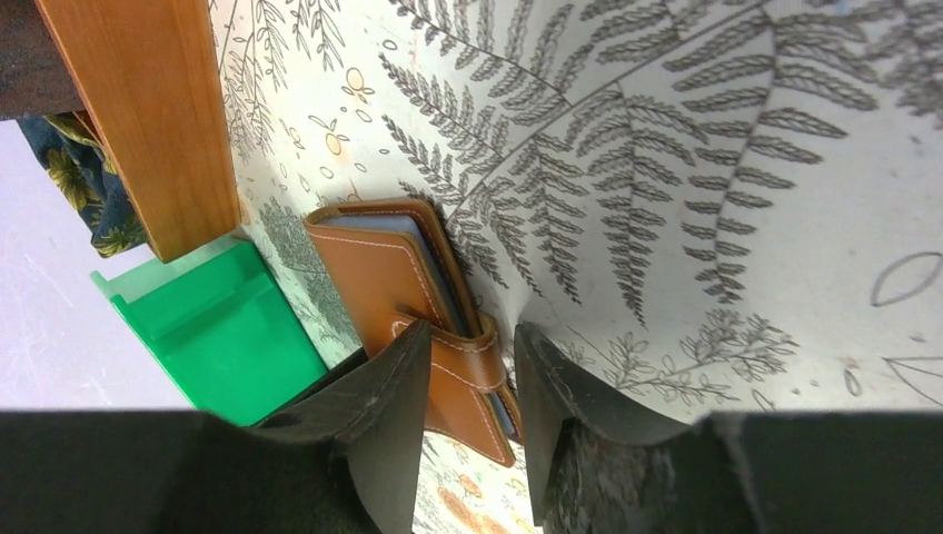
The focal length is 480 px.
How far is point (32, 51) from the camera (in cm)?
15.8
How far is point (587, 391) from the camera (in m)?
0.089
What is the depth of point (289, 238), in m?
0.251
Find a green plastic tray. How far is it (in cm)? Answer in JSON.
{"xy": [201, 305], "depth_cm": 27.5}
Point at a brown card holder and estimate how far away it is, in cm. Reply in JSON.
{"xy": [378, 267], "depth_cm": 16.0}
